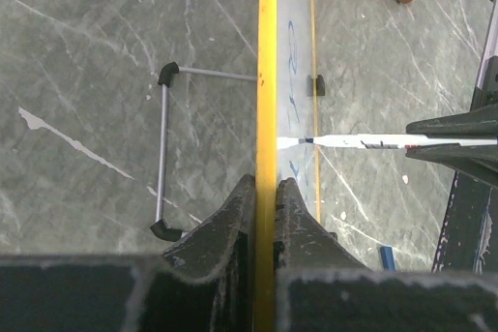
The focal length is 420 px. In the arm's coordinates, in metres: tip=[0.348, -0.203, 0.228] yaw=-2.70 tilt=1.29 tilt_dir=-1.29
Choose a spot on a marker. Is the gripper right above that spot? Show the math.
Marker: at (362, 140)
Going straight down, the gripper lands at: (147, 243)
Gap right in the image ≈ 0.103 m
Gap up in the image ≈ 0.059 m
Image right, in the arm's axes = (cos(yaw), sin(yaw)) = (cos(-2.70), sin(-2.70)) = (-0.904, -0.427)
Image up, in the arm's axes = (-sin(yaw), cos(yaw)) = (0.427, -0.904)
Move = gap right × image right + gap up × image up = 0.103 × (-0.904, -0.427) + 0.059 × (0.427, -0.904) = (-0.068, -0.097) m
Goal = tip + move = (0.348, -0.203) + (-0.068, -0.097) = (0.280, -0.300) m
Length of the move = √((-0.068)² + (-0.097)²) = 0.118 m
Lined up (within 0.02 m)? 0.118 ≥ 0.02, so no
